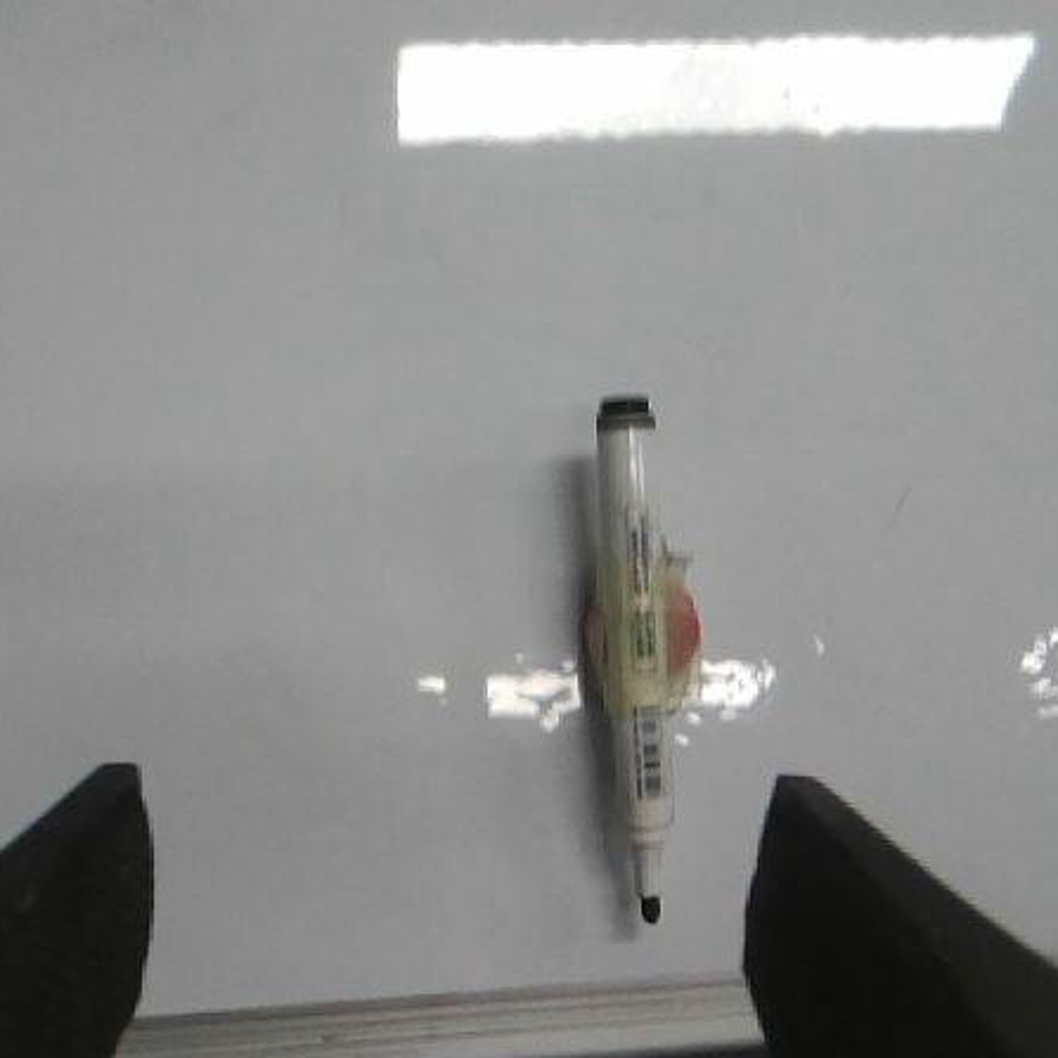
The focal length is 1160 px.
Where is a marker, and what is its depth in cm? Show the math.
Position in the image: (642, 680)
Opposite edges: (644, 398), (644, 919)
Size in the image = 919 − 398 = 521 px
Actual size ≈ 13.4 cm
Distance = focal length × actual size / size in the image = 1160 × 13.4 / 521 = 29.8 cm
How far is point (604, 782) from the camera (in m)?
0.315
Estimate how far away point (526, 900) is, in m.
0.313
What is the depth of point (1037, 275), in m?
0.337
